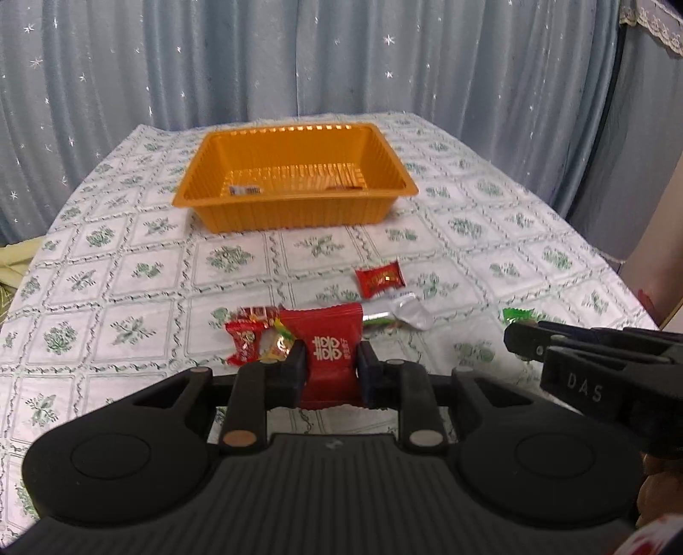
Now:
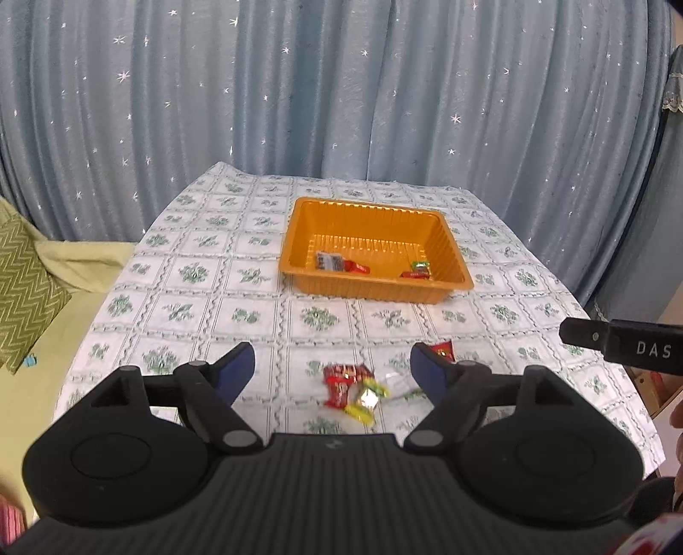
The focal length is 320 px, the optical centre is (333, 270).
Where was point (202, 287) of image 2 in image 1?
[107, 249]
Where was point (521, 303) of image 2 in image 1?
[486, 215]
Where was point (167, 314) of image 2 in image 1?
[70, 285]
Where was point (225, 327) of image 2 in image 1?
[124, 286]
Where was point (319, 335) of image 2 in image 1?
[228, 277]
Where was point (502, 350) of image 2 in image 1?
[469, 268]
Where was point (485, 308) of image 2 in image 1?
[441, 222]
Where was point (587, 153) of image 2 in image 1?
[542, 70]
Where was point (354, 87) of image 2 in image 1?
[270, 20]
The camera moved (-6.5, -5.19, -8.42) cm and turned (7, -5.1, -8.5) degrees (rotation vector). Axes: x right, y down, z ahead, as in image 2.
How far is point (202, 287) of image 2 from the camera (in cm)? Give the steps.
In image 1: (107, 249)
Lens distortion: too large to triangulate
Estimated depth ≈ 45.8 cm
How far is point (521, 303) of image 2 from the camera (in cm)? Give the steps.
In image 1: (486, 215)
Lens distortion: too large to triangulate
Estimated depth ≈ 48.9 cm
